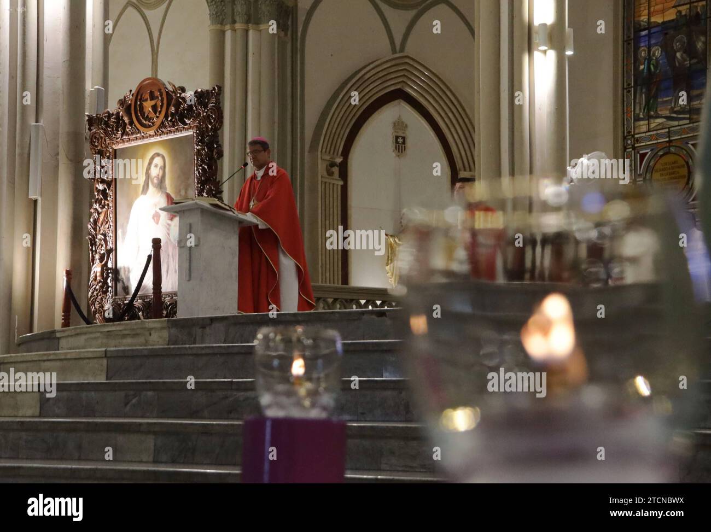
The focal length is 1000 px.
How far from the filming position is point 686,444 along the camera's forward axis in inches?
19.3

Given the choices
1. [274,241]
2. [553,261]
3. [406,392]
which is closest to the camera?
[553,261]

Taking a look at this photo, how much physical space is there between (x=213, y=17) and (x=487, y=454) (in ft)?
47.4

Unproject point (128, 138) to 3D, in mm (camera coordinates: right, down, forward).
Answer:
(-2801, -1574, 12406)

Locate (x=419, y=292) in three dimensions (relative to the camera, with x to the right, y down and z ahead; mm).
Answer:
(32, 13, 495)

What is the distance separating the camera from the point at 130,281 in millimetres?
12367

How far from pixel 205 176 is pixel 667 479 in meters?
11.6

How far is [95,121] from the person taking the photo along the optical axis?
480 inches

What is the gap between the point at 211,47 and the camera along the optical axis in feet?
46.7

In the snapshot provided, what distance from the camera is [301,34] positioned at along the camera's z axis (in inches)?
578

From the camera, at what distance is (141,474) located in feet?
13.7

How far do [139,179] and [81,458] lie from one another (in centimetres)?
774

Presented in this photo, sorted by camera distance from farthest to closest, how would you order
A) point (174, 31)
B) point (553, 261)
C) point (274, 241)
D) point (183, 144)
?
1. point (174, 31)
2. point (183, 144)
3. point (274, 241)
4. point (553, 261)

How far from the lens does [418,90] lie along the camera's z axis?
16.2m

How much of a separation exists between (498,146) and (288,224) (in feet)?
7.44

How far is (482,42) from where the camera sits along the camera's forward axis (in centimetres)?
930

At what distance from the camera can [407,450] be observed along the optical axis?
13.3 feet

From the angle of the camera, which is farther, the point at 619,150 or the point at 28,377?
the point at 619,150

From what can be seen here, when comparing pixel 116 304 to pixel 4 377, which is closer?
pixel 4 377

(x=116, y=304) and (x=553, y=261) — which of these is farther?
(x=116, y=304)

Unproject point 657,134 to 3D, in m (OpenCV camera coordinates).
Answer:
(3.93, -1.72, 13.07)

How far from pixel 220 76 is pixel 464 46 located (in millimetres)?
4532

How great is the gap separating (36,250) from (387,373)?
5.95 m
